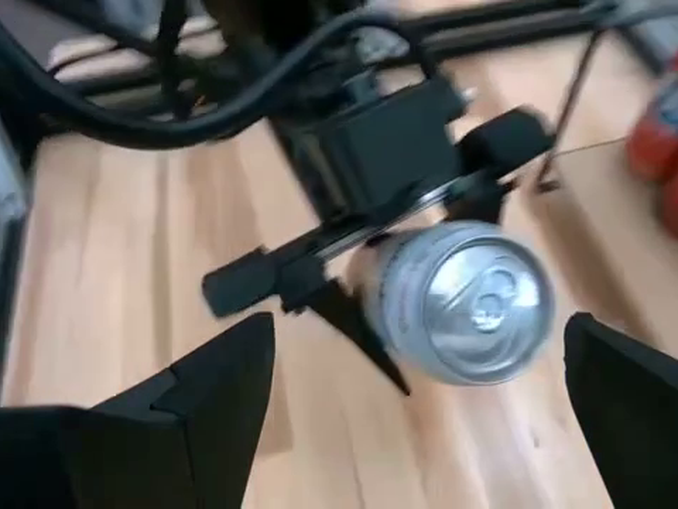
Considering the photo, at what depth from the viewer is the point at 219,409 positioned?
0.245 ft

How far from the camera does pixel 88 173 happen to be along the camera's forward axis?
54.0 cm

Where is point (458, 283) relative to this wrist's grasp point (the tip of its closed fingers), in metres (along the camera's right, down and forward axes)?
(0.022, -0.009, 0.050)

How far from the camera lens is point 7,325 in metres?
0.446

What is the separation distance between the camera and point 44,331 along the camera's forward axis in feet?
1.437

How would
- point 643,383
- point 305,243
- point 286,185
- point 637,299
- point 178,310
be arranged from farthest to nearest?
1. point 286,185
2. point 178,310
3. point 637,299
4. point 305,243
5. point 643,383

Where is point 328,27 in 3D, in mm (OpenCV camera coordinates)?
(-4, -90, 182)

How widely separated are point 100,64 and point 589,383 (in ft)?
2.457

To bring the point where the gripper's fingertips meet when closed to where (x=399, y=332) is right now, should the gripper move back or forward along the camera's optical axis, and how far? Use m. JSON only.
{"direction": "forward", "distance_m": 0.064}

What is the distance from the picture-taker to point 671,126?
0.337m

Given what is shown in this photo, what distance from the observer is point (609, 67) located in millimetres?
524

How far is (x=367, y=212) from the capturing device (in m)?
0.202

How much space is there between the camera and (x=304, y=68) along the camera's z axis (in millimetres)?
192

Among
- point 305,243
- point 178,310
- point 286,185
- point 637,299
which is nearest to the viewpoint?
point 305,243

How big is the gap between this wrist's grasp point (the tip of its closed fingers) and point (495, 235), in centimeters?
6.6

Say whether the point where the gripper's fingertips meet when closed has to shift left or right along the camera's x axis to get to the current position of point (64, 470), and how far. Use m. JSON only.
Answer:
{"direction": "left", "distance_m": 0.045}

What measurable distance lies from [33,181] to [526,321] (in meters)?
0.573

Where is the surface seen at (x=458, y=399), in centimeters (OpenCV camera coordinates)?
(9.7, 11.7, 36.1)

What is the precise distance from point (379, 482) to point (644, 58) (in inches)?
22.18

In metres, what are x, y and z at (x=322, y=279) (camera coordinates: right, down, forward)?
(-0.007, 0.011, 0.204)

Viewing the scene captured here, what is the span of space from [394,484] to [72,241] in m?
0.394

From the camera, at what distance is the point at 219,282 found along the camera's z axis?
19.5cm

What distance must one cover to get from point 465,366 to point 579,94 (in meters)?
0.474

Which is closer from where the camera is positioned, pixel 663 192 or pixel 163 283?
pixel 663 192

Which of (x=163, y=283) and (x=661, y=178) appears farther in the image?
(x=163, y=283)

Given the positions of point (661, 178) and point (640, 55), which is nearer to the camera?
point (661, 178)
